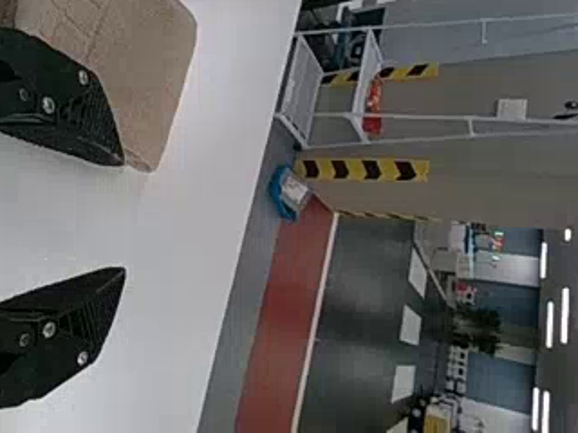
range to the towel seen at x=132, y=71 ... 344mm
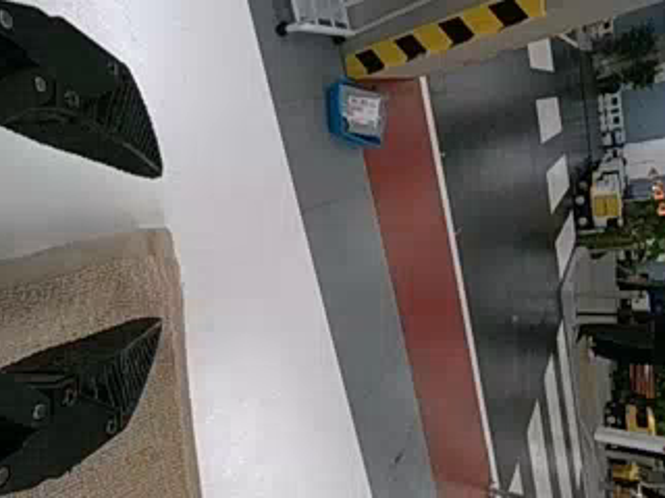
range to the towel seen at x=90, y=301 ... 217mm
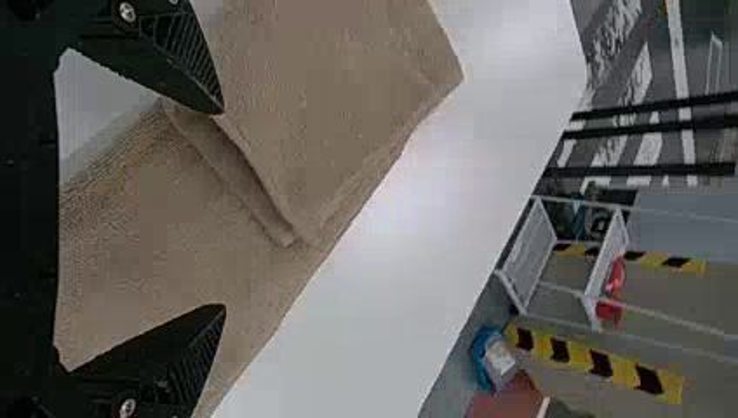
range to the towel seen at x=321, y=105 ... 299mm
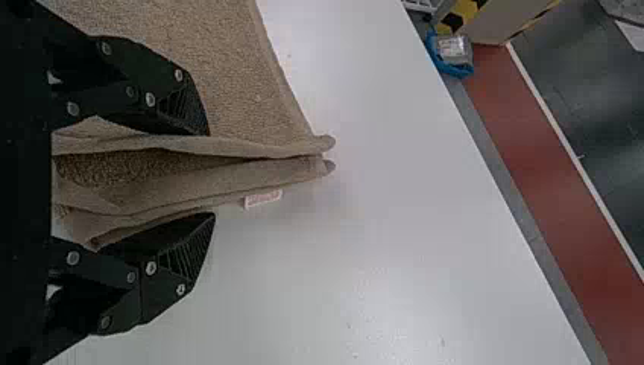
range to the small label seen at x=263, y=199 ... 220mm
